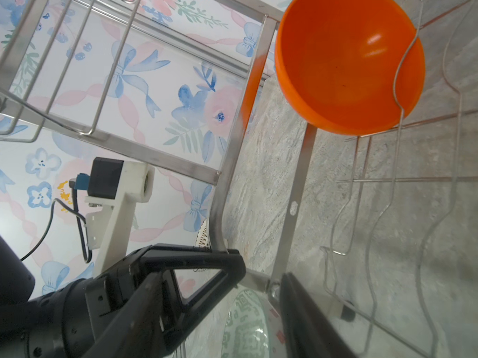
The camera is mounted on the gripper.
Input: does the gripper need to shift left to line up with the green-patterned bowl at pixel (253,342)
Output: No
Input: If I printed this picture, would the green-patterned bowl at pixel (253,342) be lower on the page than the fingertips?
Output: Yes
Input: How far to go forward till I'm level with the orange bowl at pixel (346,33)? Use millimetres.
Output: Approx. 149 mm
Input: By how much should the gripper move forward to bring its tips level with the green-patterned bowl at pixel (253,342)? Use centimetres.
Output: Approx. 10.5 cm
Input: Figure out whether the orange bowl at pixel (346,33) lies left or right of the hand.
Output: Right
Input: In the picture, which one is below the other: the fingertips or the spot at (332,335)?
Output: The spot at (332,335)
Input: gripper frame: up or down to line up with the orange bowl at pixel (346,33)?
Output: Up
